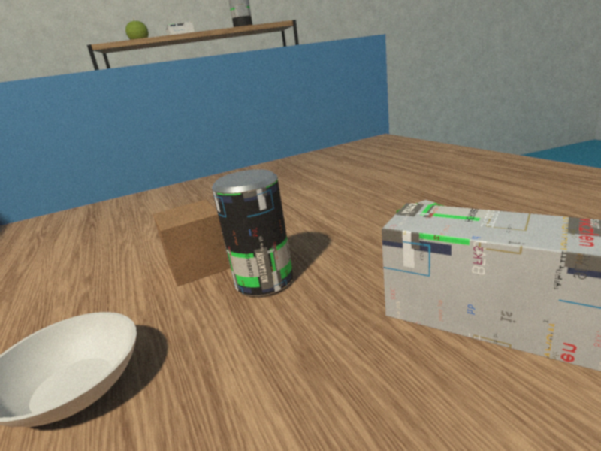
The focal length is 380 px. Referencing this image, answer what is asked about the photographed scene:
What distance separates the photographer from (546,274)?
10.07 inches

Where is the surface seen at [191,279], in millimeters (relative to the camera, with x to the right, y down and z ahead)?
(-129, 64, 449)

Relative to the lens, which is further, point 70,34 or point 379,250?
point 70,34

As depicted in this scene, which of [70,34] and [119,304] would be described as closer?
[119,304]

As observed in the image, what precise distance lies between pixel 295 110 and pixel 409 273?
0.723m

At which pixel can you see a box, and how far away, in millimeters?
(192, 241), 436 millimeters

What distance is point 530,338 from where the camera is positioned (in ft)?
0.917

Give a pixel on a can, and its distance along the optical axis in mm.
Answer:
(254, 231), 368 mm

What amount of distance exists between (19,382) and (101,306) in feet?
0.401

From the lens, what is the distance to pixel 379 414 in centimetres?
25.4

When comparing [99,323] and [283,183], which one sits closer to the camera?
[99,323]

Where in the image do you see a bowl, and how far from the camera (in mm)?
(63, 367), 333 mm

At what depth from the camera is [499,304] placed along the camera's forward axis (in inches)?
11.10

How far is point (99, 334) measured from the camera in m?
0.348

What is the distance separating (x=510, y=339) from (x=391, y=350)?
8.9cm

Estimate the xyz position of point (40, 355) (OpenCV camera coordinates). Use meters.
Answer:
(-0.226, 0.112, 0.332)

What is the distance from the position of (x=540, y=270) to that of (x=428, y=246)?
0.244 ft

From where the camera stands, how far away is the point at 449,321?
0.312 m

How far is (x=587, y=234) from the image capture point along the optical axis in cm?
26.0

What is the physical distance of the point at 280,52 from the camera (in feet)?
2.925
